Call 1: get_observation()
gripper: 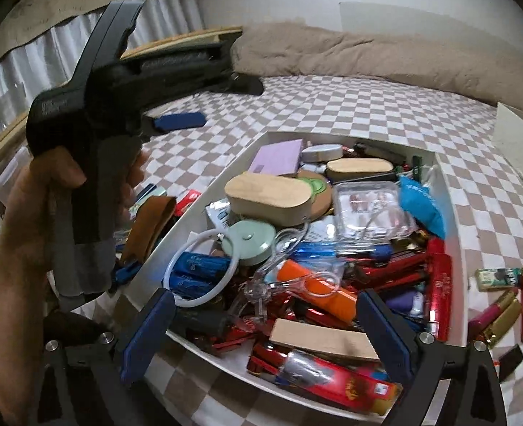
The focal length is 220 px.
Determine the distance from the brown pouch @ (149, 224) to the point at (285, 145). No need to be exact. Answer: 21 cm
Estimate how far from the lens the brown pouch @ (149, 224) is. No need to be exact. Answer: 24 cm
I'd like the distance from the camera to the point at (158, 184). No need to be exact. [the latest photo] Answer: 38 cm
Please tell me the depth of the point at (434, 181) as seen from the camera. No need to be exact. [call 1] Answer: 22 cm
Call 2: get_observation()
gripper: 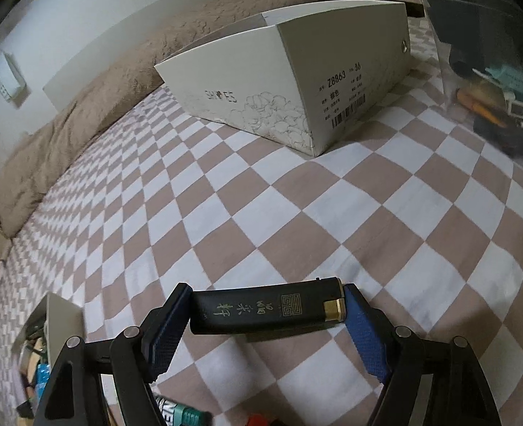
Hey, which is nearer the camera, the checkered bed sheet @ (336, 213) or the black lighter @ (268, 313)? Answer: the black lighter
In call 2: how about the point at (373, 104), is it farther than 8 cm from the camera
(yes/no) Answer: yes
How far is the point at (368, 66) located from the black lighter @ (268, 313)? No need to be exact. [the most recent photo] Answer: 23 cm
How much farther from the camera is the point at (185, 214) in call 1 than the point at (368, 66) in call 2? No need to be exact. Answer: 7 cm
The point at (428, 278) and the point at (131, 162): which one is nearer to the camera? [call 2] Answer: the point at (428, 278)
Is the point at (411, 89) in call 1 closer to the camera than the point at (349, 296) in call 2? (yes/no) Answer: no
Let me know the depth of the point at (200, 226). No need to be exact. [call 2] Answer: 18 cm
